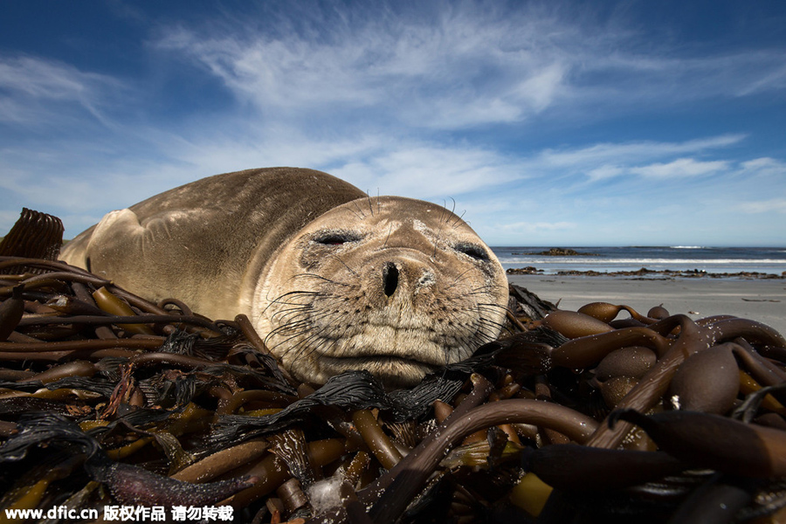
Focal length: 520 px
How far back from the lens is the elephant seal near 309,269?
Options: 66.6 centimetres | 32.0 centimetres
66.6 centimetres
